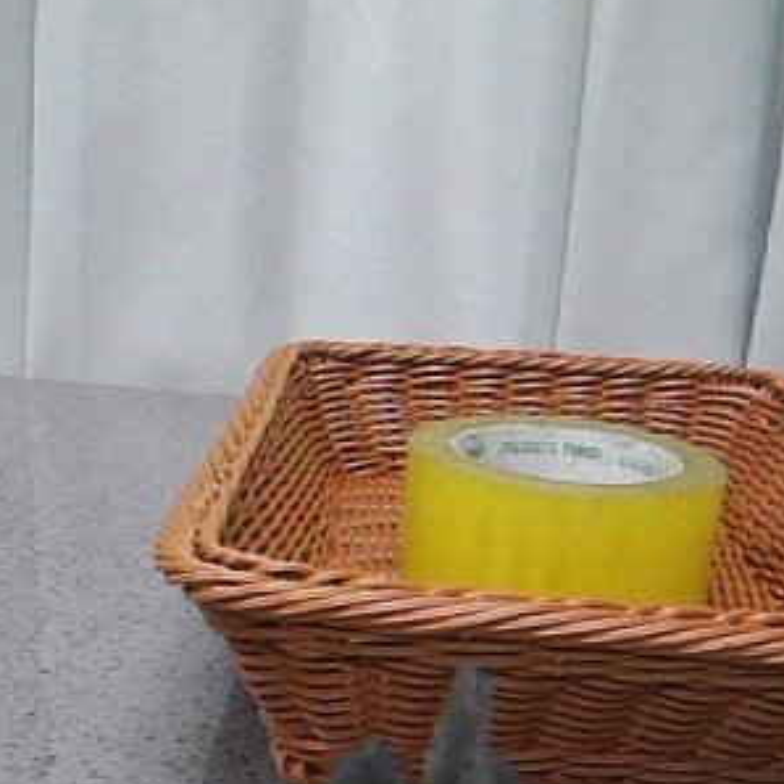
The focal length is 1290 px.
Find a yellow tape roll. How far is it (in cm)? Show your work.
Pixel: (548, 506)
Edge pixels: (407, 491), (716, 522)
Apparent size = sqrt((716 - 407)^2 + (522 - 491)^2) = 311 px
Actual size ≈ 10.3 cm
Depth = focal length * actual size / apparent size = 1290 * 10.3 / 311 = 42.7 cm
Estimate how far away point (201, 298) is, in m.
0.77
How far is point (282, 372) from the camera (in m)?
0.54
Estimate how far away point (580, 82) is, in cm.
71.6
